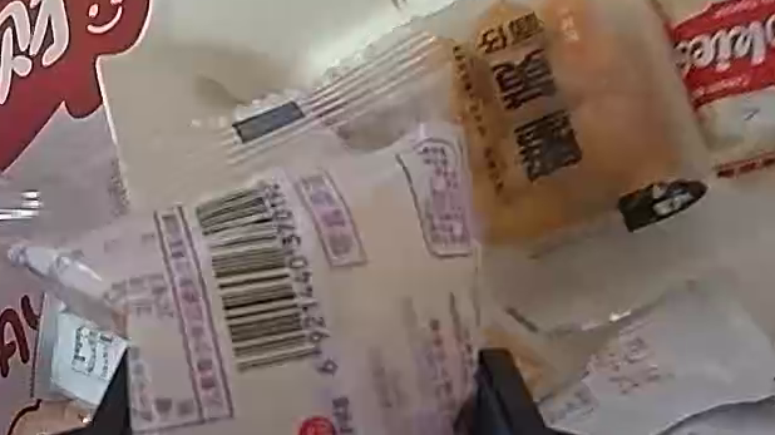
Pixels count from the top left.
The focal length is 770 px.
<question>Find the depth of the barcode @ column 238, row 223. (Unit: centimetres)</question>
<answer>11.6 cm</answer>
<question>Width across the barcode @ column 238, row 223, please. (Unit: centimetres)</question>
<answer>1.1 cm</answer>
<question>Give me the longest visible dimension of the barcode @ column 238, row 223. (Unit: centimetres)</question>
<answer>2.7 cm</answer>
